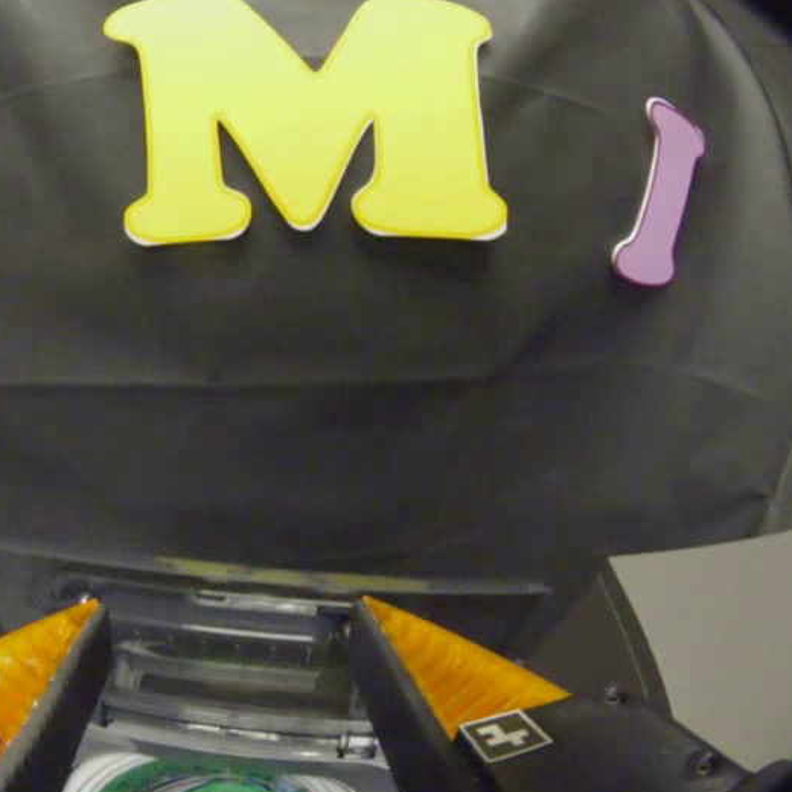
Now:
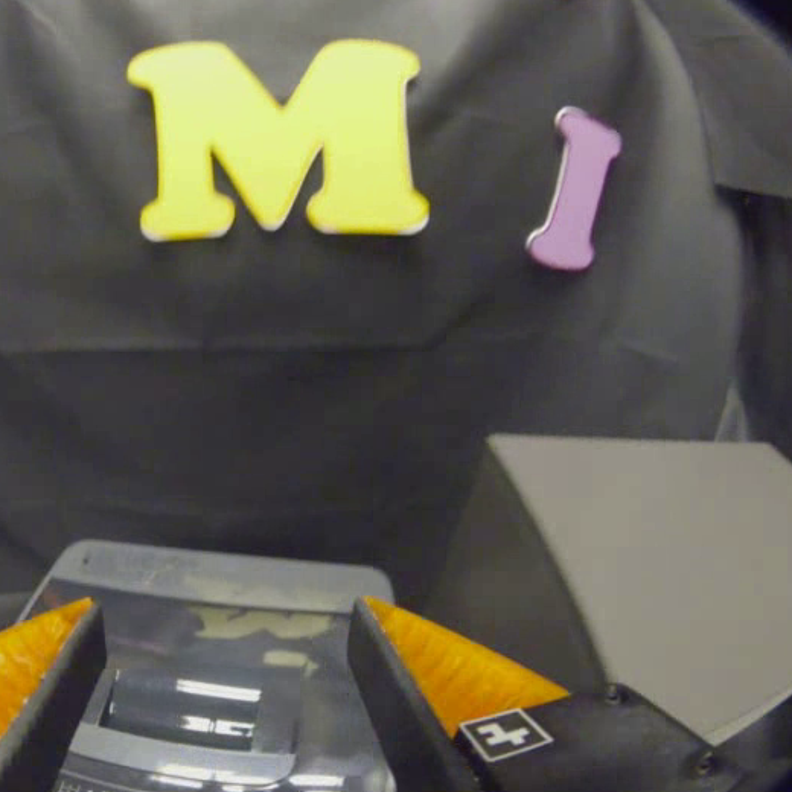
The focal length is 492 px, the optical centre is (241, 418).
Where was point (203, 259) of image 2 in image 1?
[208, 272]
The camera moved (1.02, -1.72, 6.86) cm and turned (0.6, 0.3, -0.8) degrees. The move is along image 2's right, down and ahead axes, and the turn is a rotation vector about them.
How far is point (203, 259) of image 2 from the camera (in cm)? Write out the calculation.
Match in image 1: (208, 272)
Lens distortion: too large to triangulate
Depth by eye ~ 36.5 cm
